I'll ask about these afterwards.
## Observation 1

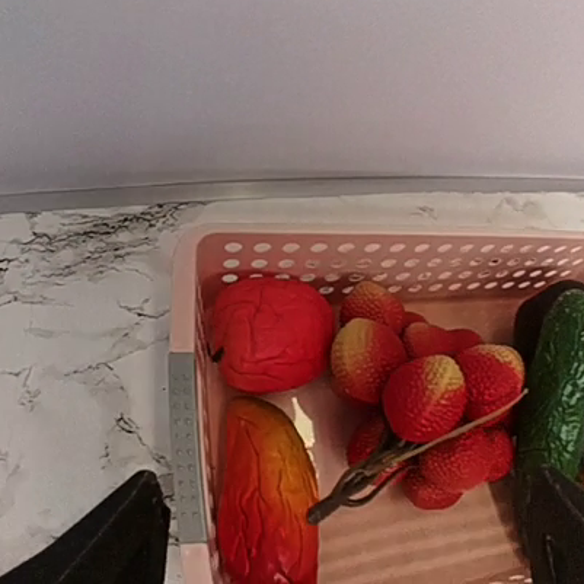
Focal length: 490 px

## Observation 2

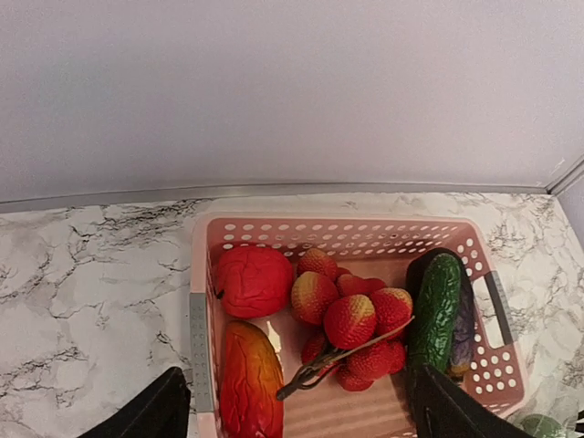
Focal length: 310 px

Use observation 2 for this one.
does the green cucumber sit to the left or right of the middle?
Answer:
right
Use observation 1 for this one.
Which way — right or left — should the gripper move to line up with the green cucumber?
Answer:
right
